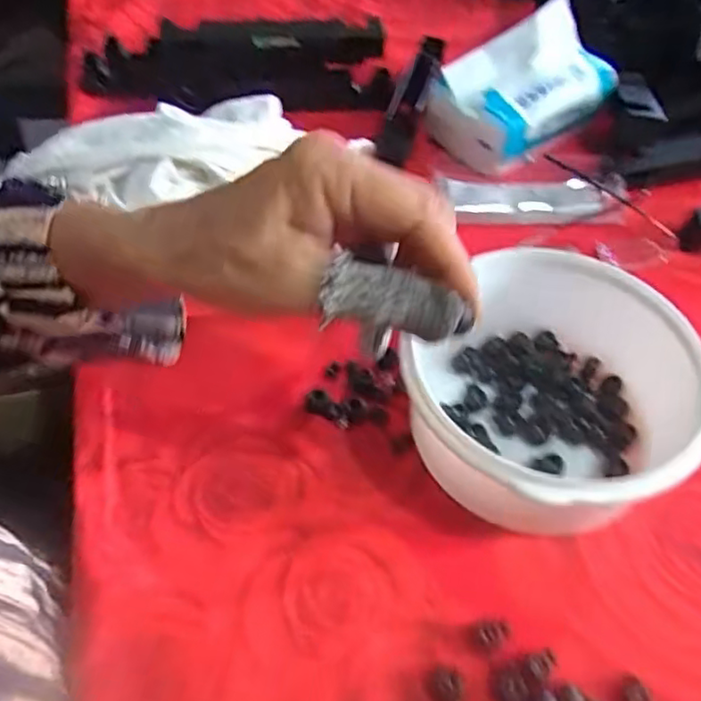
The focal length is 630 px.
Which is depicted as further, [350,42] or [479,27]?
[479,27]

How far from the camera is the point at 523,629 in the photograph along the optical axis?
0.993 feet

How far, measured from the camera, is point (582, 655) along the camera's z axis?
293 mm

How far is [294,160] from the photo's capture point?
218 millimetres

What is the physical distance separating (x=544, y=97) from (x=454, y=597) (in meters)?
0.409

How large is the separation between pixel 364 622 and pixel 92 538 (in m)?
0.145

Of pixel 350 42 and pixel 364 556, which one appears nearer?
pixel 364 556

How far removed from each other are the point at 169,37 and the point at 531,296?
417mm

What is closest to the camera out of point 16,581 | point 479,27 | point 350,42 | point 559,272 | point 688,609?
point 16,581

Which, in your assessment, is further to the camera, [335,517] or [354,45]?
[354,45]

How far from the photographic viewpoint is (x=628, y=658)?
29.2cm

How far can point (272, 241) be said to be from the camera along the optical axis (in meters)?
0.223

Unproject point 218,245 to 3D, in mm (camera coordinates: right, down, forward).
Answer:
(-45, -36, 228)

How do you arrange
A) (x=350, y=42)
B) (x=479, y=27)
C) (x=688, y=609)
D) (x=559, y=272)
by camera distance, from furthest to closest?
(x=479, y=27) → (x=350, y=42) → (x=559, y=272) → (x=688, y=609)

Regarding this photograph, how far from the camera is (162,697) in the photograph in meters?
0.284

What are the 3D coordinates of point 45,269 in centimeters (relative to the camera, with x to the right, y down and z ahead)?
(-12.8, -3.4, 28.5)

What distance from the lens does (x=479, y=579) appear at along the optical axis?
0.322 metres

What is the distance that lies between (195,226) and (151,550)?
17.6 centimetres

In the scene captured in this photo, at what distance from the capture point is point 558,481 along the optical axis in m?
0.276

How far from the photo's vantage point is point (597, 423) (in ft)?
1.224

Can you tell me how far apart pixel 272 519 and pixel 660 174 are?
0.426 metres

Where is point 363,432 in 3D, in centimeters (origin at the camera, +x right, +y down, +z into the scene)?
(0.9, 5.0, 37.9)

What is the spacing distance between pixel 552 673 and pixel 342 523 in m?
0.129
